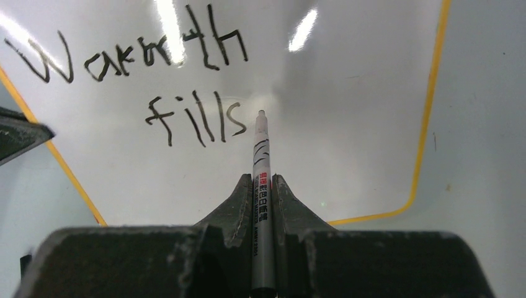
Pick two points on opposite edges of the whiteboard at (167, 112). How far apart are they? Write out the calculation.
Physical span ≈ 35.8 cm
Edges: (24, 112), (423, 112)
Apparent span = 423 - 24 = 399 px
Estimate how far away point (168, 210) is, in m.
0.294
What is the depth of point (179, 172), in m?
0.270
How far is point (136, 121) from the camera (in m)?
0.243
